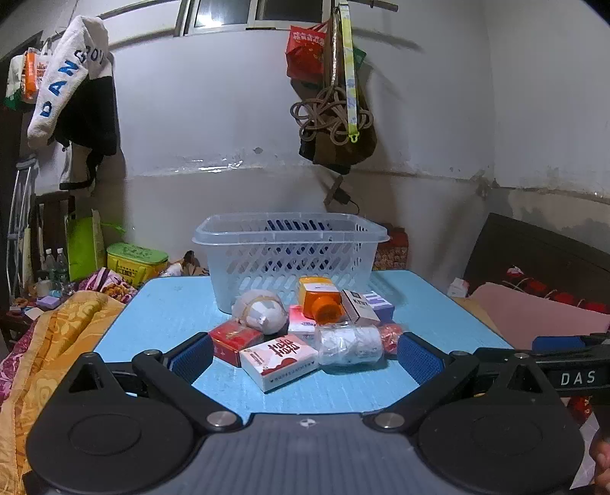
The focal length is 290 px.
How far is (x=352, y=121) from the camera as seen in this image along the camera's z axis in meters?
0.800

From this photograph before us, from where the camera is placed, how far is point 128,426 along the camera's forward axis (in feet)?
0.158

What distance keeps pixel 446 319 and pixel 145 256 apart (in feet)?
3.661

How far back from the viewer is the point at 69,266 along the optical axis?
873 mm

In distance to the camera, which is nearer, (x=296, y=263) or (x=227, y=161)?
(x=296, y=263)

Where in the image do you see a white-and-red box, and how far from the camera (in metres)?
(280, 360), 0.272 metres

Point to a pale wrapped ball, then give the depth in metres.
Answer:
(261, 310), 0.325 metres

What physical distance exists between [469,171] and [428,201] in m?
0.293

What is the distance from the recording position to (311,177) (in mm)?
1135

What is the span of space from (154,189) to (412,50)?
1348 mm

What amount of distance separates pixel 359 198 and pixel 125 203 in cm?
104.8

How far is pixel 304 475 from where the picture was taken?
4.2cm

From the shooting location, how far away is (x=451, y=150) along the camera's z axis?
113.7cm

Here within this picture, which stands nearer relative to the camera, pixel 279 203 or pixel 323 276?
pixel 323 276

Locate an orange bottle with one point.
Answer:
(320,299)

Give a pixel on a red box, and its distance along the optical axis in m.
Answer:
(233,338), 0.309 m

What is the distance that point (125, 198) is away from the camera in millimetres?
1064

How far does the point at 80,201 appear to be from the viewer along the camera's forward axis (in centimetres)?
102.2

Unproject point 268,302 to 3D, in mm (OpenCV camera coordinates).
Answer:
(-43, 39, 337)

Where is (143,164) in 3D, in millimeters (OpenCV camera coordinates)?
(-702, -461, 1034)

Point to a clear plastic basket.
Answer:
[289,259]

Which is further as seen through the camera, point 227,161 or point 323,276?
point 227,161

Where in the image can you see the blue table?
[172,316]
